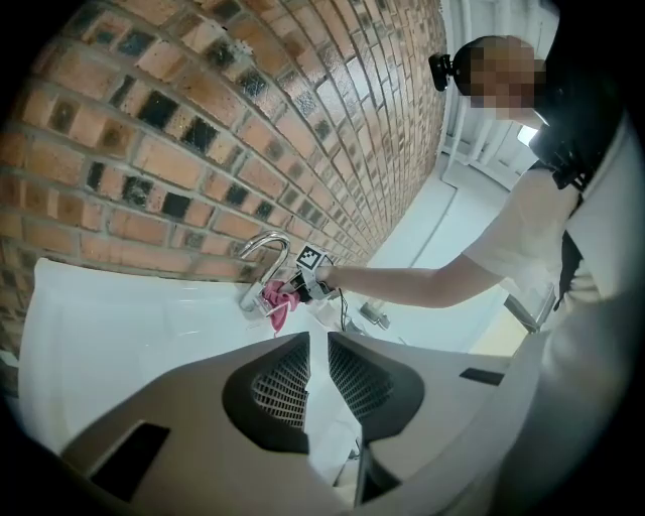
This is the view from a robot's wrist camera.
Q1. Tell me the depth offset from the surface at <249, 265> to the surface at <425, 172>.
A1. 0.797 meters.

Q2. The surface at <294, 269> — depth?
A2. 0.614 meters.

Q3. The surface at <249, 265> and the surface at <187, 177>: distance?
A3. 0.281 meters.

Q4. Check which of the surface at <221, 151> and the surface at <244, 199> is farther from the camera.
A4. The surface at <244, 199>.

Q5. Is the gap between the camera and the surface at <187, 177> smaller than 0.1 meters? True or false?
A5. False.

Q6. How far from the camera would you say the surface at <372, 314> is?
A6. 1.143 meters.

